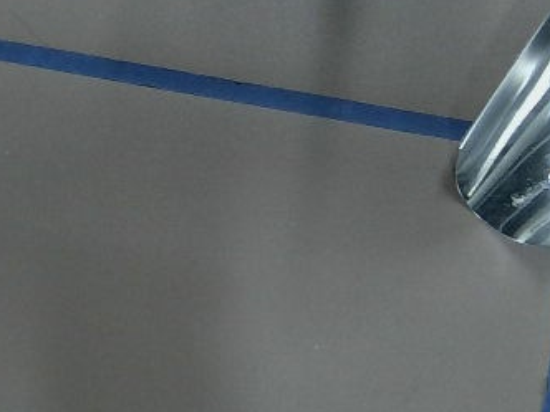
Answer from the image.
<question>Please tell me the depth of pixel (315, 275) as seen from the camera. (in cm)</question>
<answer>35.9 centimetres</answer>
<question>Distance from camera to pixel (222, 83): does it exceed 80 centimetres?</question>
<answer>No</answer>
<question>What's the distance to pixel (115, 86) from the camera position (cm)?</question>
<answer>35.5 centimetres</answer>
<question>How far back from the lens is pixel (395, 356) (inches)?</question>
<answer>14.2 inches</answer>
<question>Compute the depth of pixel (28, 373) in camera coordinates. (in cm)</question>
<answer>36.0 centimetres</answer>
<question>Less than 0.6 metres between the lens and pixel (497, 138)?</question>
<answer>Yes</answer>
